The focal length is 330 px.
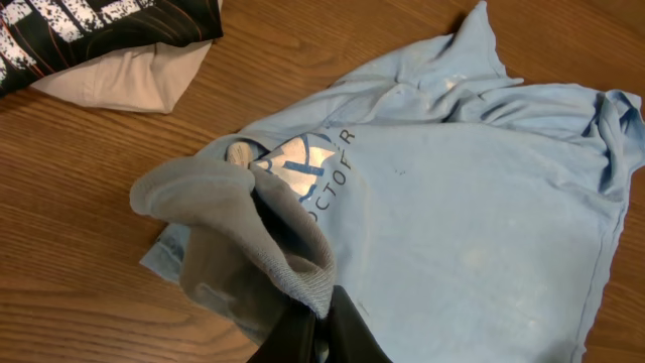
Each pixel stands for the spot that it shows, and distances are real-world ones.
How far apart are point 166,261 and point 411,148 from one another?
25.6 centimetres

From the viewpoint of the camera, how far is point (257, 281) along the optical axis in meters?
0.108

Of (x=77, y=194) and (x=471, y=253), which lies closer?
(x=77, y=194)

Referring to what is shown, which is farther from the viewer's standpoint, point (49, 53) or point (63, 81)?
point (63, 81)

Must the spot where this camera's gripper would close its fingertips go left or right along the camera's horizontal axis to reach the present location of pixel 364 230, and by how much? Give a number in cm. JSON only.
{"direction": "right", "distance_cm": 4.1}

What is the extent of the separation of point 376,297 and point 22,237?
31.3 cm

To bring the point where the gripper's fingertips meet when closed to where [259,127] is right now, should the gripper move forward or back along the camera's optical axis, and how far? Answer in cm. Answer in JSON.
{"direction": "forward", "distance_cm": 20.9}

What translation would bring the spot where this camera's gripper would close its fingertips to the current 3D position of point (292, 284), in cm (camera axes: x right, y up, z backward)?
(-0.7, 0.8, 1.3)

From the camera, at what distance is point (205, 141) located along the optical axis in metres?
0.301

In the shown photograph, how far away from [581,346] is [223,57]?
1.807 ft

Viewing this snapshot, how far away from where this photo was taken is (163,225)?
0.287m

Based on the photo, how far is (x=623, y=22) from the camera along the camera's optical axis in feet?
1.601

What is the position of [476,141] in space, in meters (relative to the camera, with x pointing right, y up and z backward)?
(0.172, 0.046, -0.367)

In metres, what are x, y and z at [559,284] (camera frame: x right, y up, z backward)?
(0.304, -0.132, -0.417)

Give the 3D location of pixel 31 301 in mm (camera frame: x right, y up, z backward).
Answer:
(-230, -94, -255)

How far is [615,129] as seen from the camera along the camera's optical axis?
16.83 inches

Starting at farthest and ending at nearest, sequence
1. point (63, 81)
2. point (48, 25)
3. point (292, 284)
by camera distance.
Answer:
point (63, 81) > point (48, 25) > point (292, 284)

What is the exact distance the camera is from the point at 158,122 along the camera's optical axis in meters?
0.290

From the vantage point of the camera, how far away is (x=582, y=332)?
0.421 m

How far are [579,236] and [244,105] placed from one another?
0.451 m

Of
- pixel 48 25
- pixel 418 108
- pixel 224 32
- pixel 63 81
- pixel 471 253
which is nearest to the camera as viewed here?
pixel 48 25

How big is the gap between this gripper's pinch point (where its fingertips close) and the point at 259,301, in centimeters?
2.5

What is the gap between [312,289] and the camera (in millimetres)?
82

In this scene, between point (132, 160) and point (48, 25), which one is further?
point (132, 160)

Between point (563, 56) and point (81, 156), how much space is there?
58.2cm

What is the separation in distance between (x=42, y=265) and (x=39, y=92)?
140mm

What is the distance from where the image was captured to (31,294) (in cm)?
25.5
